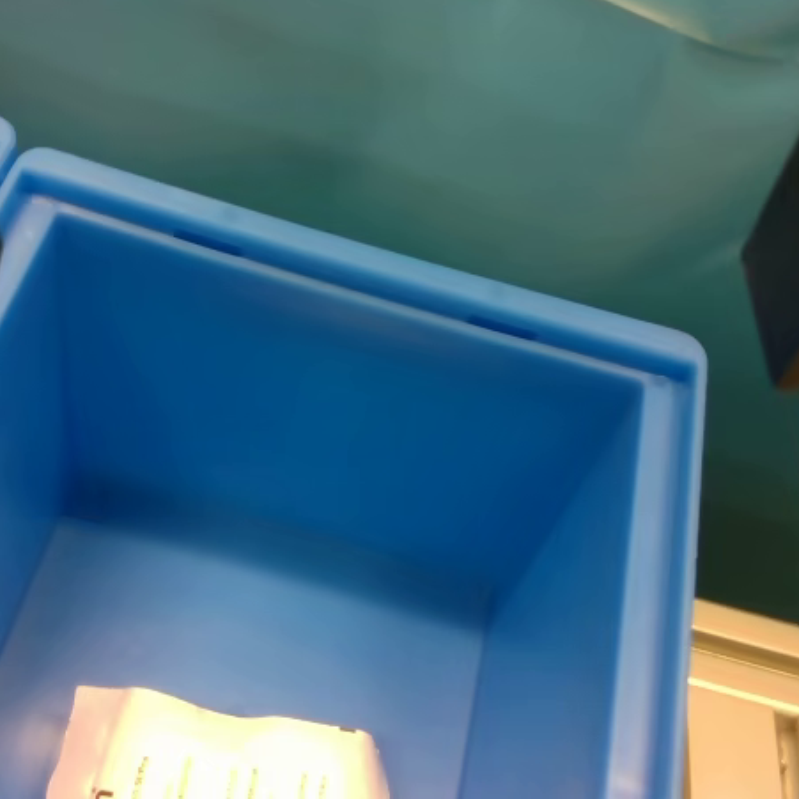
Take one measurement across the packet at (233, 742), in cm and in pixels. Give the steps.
Physical span: about 8.3 cm
Edge pixels: (62, 742), (374, 742)
Span in the image = 374 - 62 = 312 px
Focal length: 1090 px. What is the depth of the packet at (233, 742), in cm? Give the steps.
Depth = focal length * physical span / span in the image = 1090 * 8.3 / 312 = 29.0 cm
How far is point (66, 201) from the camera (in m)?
0.221
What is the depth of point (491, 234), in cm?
39.8
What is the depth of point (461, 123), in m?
0.362
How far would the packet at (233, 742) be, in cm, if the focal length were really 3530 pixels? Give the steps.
Depth = focal length * physical span / span in the image = 3530 * 8.3 / 312 = 93.9 cm
